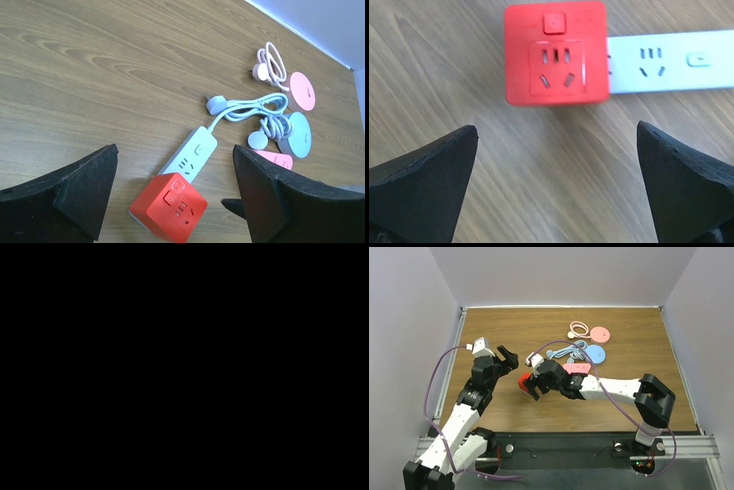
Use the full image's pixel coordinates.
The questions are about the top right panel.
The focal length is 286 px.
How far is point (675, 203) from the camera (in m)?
0.099
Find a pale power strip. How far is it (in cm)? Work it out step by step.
Pixel: (680, 61)
Edge pixels: (700, 31), (703, 89)
Size in pixels = √((703 − 700)² + (89 − 31)²) = 58 px
Physical size ≈ 4.4 cm
Distance from the camera = focal length × physical size / size in pixels = 286 × 4.4 / 58 = 21.7 cm
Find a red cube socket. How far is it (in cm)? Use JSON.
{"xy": [554, 52], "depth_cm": 16.2}
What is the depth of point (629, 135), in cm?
24.2
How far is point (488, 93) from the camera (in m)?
0.250
